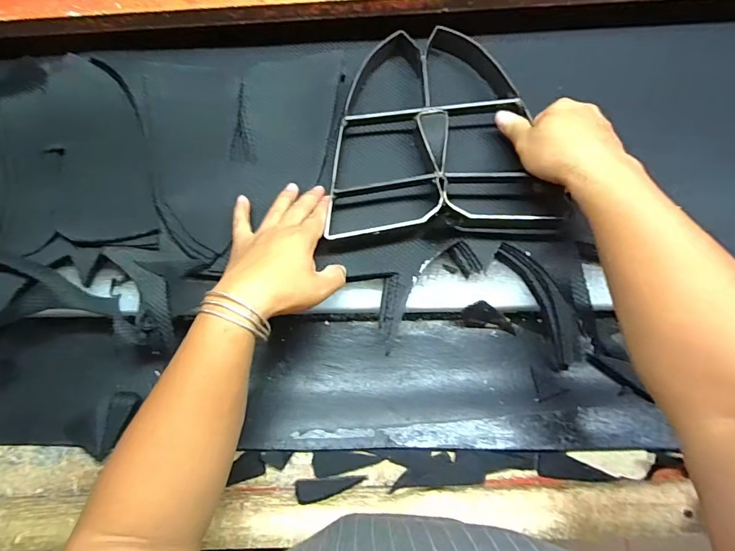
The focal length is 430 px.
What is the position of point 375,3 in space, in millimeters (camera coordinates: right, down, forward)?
(6, -293, 464)

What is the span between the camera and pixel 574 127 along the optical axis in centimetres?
39.6

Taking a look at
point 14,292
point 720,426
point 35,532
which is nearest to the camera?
point 720,426

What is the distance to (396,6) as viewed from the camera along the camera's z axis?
1.540 ft

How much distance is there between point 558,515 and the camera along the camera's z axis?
400 mm

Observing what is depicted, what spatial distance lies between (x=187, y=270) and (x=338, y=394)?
206 mm

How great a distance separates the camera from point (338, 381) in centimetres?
46.6

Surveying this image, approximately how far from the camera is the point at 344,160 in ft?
1.555

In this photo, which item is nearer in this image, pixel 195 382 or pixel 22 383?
pixel 195 382

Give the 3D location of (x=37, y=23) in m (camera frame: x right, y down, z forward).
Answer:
(-0.373, -0.286, 0.442)

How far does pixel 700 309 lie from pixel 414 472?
27.4 cm

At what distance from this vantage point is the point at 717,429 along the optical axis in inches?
11.57

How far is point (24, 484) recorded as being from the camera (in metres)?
0.396

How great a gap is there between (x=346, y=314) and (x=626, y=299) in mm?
262

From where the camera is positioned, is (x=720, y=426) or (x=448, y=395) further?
(x=448, y=395)

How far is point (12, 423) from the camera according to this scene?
0.416 metres

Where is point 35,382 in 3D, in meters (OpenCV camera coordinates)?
(-0.364, 0.118, 0.426)

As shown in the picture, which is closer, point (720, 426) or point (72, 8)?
point (720, 426)

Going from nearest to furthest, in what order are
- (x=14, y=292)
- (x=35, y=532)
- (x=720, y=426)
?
(x=720, y=426) → (x=35, y=532) → (x=14, y=292)

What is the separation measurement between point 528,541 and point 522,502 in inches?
6.10

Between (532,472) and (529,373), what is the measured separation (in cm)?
9.8

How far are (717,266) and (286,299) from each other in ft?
1.020

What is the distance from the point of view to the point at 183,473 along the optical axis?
0.993 feet
